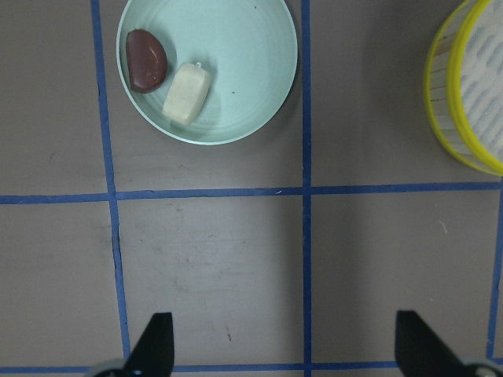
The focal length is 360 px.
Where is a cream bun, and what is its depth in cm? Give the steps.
Pixel: (188, 93)
Opposite edges: (176, 122), (199, 63)
Apparent size = sqrt((199 - 176)**2 + (122 - 63)**2) = 63 px
True size ~ 7.1 cm
Distance = focal length * true size / apparent size = 360 * 7.1 / 63 = 40.6 cm
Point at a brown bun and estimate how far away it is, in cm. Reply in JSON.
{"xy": [145, 60], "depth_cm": 38.7}
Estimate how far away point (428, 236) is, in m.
0.46
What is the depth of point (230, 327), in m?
0.48
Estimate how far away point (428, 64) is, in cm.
41.5
